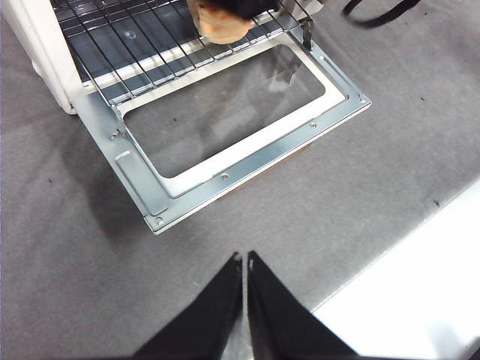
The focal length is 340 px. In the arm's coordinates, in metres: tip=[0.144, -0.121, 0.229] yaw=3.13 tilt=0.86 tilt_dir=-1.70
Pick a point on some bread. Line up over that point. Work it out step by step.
Bread: pixel (217, 24)
Going straight down, the gripper lands at: (215, 316)
Offset right in the picture ≈ -0.014 m
Offset up in the picture ≈ 0.263 m
Picture right, in the arm's axes = (cos(yaw), sin(yaw)) = (cos(3.13), sin(3.13)) = (-1.000, 0.012)
Picture up, in the arm's axes = (-sin(yaw), cos(yaw)) = (-0.012, -1.000)
Move = offset right × picture right + offset up × picture up = -0.014 × (-1.000, 0.012) + 0.263 × (-0.012, -1.000) = (0.011, -0.263) m
Goal = tip + move = (0.144, -0.121) + (0.011, -0.263) = (0.155, -0.384) m
Distance to move = √(0.011² + (-0.263)²) = 0.263 m
Lined up already (within 0.02 m)? 0.263 ≥ 0.02, so no
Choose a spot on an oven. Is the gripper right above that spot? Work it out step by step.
Oven: pixel (92, 78)
Going straight down, the gripper lands at: (215, 316)
Offset right in the picture ≈ -0.131 m
Offset up in the picture ≈ 0.205 m
Picture right, in the arm's axes = (cos(yaw), sin(yaw)) = (cos(3.13), sin(3.13)) = (-1.000, 0.012)
Picture up, in the arm's axes = (-sin(yaw), cos(yaw)) = (-0.012, -1.000)
Move = offset right × picture right + offset up × picture up = -0.131 × (-1.000, 0.012) + 0.205 × (-0.012, -1.000) = (0.129, -0.207) m
Goal = tip + move = (0.144, -0.121) + (0.129, -0.207) = (0.273, -0.328) m
Distance to move = √(0.129² + (-0.207)²) = 0.244 m
Lined up (within 0.02 m)? 0.244 ≥ 0.02, so no
